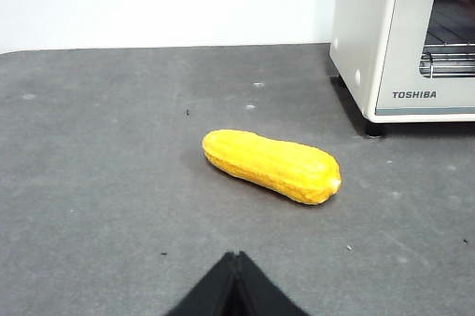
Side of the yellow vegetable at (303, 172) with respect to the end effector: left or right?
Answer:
Right
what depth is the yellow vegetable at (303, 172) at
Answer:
About 328 millimetres
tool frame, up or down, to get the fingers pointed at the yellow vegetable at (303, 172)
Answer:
Down
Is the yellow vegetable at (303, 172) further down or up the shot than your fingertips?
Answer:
Up
